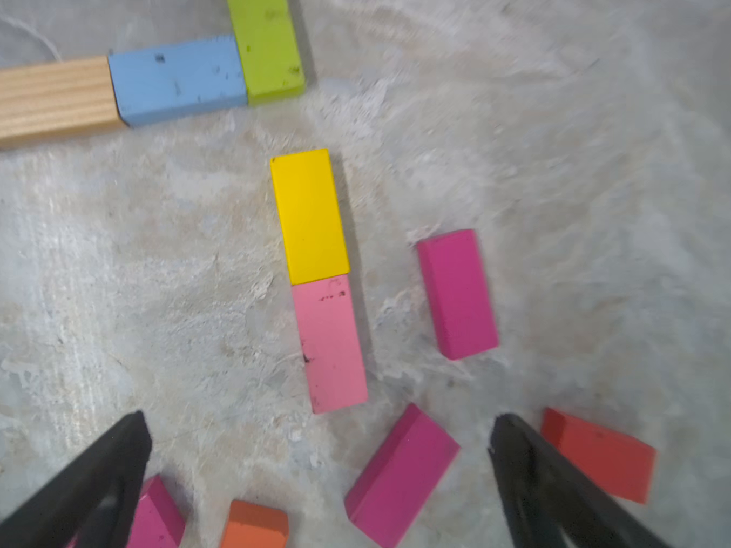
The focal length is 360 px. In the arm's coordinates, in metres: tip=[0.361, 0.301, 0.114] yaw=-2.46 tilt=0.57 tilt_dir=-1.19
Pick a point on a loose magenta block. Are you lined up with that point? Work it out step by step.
Loose magenta block: pixel (402, 477)
Going straight down, the gripper lands at: (295, 347)
Offset right in the picture: about 0.052 m
Offset up in the picture: about -0.056 m
Picture right, in the arm's axes = (cos(yaw), sin(yaw)) = (cos(-2.46), sin(-2.46)) = (-0.777, -0.630)
Picture up, in the arm's axes = (-sin(yaw), cos(yaw)) = (0.630, -0.777)
Move = offset right * picture right + offset up * picture up = 0.052 * (-0.777, -0.630) + (-0.056) * (0.630, -0.777) = (-0.076, 0.011) m
Target = tip + move = (0.361, 0.301) + (-0.076, 0.011) = (0.285, 0.312) m
Distance to move = sqrt((-0.076)^2 + 0.011^2) = 0.077 m
Lined up (within 0.02 m)? 0.077 >= 0.02, so no
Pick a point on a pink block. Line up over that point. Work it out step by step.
Pink block: pixel (329, 345)
Going straight down, the gripper lands at: (295, 347)
Offset right in the picture: about 0.016 m
Offset up in the picture: about 0.004 m
Picture right, in the arm's axes = (cos(yaw), sin(yaw)) = (cos(-2.46), sin(-2.46)) = (-0.777, -0.630)
Picture up, in the arm's axes = (-sin(yaw), cos(yaw)) = (0.630, -0.777)
Move = offset right * picture right + offset up * picture up = 0.016 * (-0.777, -0.630) + 0.004 * (0.630, -0.777) = (-0.010, -0.013) m
Target = tip + move = (0.361, 0.301) + (-0.010, -0.013) = (0.351, 0.288) m
Distance to move = sqrt((-0.010)^2 + (-0.013)^2) = 0.016 m
Lined up to begin with (within 0.02 m)? 0.016 < 0.02, so yes
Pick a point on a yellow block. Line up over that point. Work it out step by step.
Yellow block: pixel (310, 215)
Going straight down, the gripper lands at: (295, 347)
Offset right in the picture: about 0.006 m
Offset up in the picture: about 0.062 m
Picture right, in the arm's axes = (cos(yaw), sin(yaw)) = (cos(-2.46), sin(-2.46)) = (-0.777, -0.630)
Picture up, in the arm's axes = (-sin(yaw), cos(yaw)) = (0.630, -0.777)
Move = offset right * picture right + offset up * picture up = 0.006 * (-0.777, -0.630) + 0.062 * (0.630, -0.777) = (0.034, -0.052) m
Target = tip + move = (0.361, 0.301) + (0.034, -0.052) = (0.395, 0.249) m
Distance to move = sqrt(0.034^2 + (-0.052)^2) = 0.062 m
Lined up to begin with (within 0.02 m)? 0.062 >= 0.02, so no
